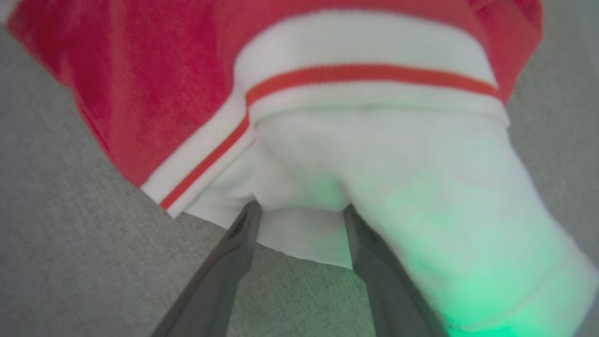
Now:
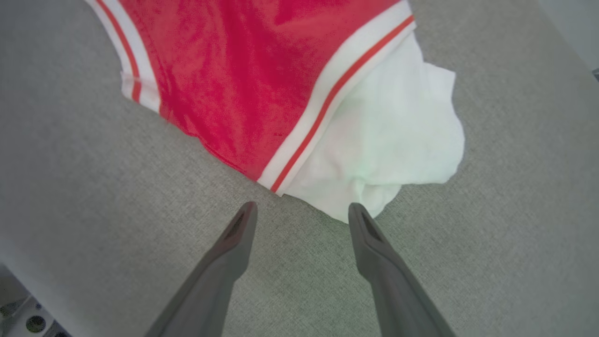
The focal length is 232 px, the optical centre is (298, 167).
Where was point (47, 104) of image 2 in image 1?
out of view
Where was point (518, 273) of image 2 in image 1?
out of view
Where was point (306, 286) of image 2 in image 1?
out of view
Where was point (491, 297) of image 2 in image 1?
out of view
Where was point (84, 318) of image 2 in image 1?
out of view
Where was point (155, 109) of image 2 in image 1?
moved
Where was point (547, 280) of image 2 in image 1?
out of view
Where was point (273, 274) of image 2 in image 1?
out of view
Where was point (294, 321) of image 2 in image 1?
out of view
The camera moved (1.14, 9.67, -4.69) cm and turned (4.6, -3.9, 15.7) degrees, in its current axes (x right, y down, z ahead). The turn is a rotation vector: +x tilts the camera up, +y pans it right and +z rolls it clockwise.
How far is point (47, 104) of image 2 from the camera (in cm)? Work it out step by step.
Same point in image 1: out of view, so can't triangulate
Depth by eye ≈ 13.8 cm
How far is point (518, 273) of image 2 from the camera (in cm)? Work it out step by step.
Same point in image 1: out of view, so can't triangulate
Depth by eye ≈ 16.7 cm
